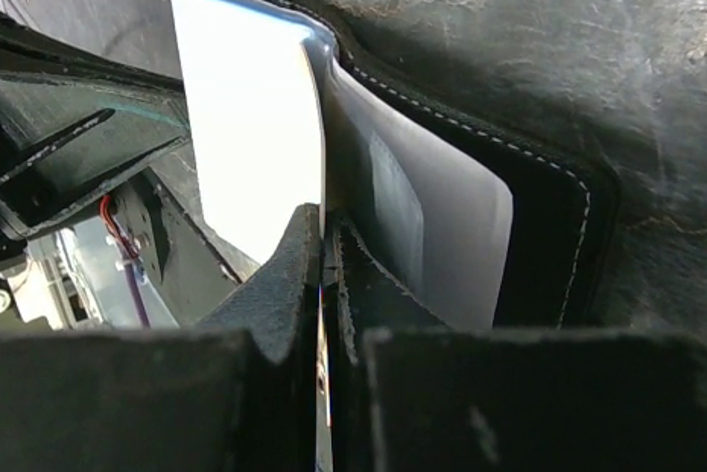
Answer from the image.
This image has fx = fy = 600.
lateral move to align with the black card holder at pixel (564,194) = Right 4.1 centimeters.
